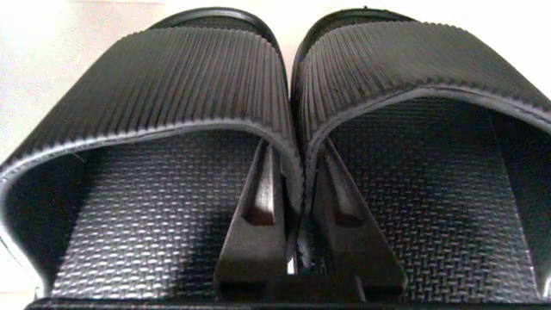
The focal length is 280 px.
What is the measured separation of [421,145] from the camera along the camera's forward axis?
0.147m

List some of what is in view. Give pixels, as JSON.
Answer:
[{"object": "black slippers", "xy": [198, 102]}]

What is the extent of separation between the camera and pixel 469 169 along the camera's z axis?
0.139m

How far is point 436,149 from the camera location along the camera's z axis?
146 mm

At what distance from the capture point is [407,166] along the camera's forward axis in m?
0.144

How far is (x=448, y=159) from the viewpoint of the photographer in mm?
144
